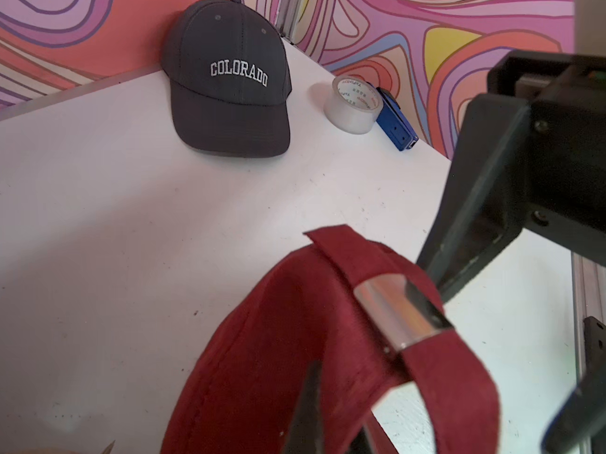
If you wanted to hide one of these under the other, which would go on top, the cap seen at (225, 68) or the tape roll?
the cap

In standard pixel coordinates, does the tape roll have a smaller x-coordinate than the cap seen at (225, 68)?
no

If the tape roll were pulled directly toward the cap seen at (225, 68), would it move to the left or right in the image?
left

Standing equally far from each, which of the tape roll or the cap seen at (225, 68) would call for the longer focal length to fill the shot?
the tape roll

